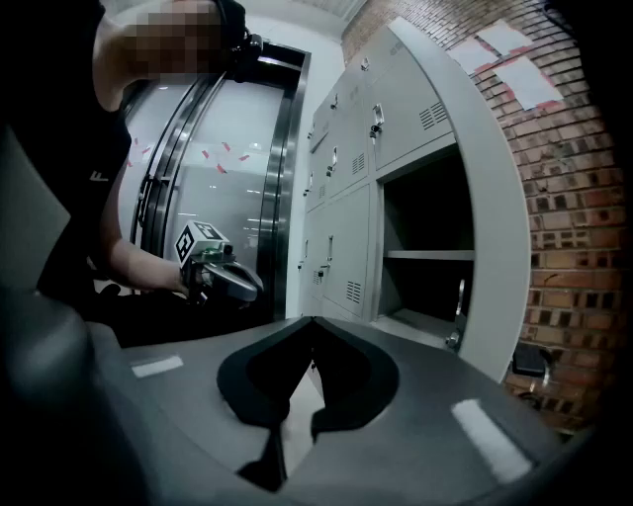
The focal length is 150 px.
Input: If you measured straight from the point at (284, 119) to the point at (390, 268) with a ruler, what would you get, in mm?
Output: Somewhere around 1502 millimetres.
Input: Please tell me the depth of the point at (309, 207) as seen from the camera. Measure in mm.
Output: Looks like 904 millimetres.
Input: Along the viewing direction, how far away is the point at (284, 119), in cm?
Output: Its depth is about 108.3 centimetres.
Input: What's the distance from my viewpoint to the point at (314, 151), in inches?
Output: The depth is 35.5 inches.
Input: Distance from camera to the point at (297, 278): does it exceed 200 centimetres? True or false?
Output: false
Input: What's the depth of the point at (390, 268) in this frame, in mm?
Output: Maybe 434 millimetres.
